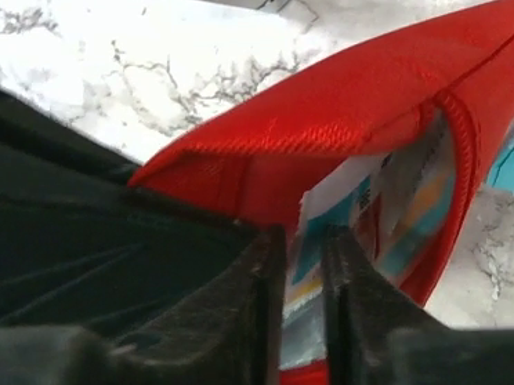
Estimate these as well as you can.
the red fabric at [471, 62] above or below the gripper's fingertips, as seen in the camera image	Above.
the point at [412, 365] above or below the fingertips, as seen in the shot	Below.
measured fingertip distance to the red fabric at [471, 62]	6cm.
